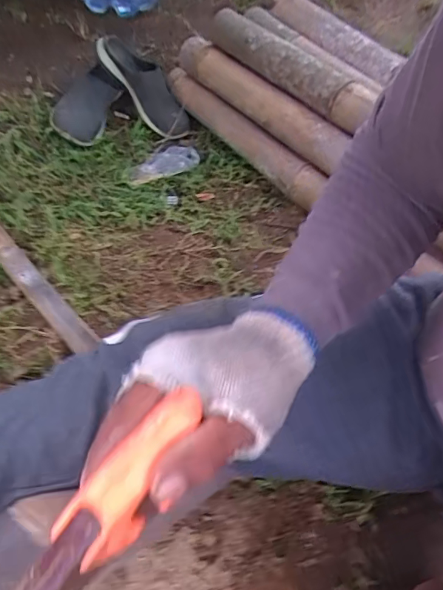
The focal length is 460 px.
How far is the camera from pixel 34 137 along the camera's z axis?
93.9 centimetres

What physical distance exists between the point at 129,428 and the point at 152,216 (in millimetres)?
641

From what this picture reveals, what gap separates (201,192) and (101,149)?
9.19 inches

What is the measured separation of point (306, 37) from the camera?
0.976m

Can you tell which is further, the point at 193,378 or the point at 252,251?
the point at 252,251

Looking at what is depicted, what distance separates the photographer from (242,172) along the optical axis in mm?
965

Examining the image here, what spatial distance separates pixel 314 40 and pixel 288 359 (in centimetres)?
90.7

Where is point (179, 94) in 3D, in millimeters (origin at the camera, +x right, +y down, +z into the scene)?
(-97, -460, 1061)

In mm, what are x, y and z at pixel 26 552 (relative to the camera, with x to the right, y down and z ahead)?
(-154, 204, 358)

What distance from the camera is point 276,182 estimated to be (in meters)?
0.928

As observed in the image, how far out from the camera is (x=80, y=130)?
41.81 inches

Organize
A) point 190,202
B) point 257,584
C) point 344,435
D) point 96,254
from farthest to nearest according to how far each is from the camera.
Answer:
1. point 190,202
2. point 96,254
3. point 257,584
4. point 344,435

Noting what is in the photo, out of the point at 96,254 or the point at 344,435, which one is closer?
the point at 344,435

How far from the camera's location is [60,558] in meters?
0.235

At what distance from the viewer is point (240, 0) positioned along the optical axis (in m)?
1.411

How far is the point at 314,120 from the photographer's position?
0.834m

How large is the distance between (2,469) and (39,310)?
27.3 centimetres

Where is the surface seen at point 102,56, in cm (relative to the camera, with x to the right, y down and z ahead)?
(-26.1, -52.4, 101.2)

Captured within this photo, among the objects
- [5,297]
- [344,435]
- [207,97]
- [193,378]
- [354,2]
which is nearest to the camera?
[193,378]

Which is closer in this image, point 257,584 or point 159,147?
point 257,584

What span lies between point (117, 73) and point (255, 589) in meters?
1.005

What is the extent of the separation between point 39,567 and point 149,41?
50.56 inches

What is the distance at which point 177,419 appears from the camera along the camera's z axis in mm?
249
